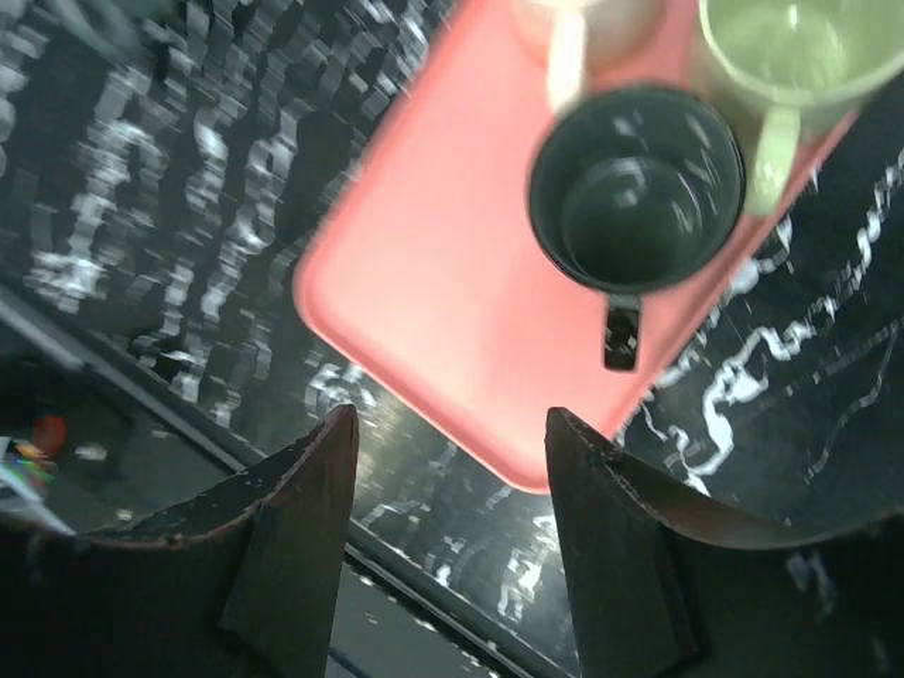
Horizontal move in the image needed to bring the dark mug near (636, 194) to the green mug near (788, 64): right.
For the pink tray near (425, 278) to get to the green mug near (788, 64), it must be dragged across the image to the right.
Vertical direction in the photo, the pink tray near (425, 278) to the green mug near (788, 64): up.
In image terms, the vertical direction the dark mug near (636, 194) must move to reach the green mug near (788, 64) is up.
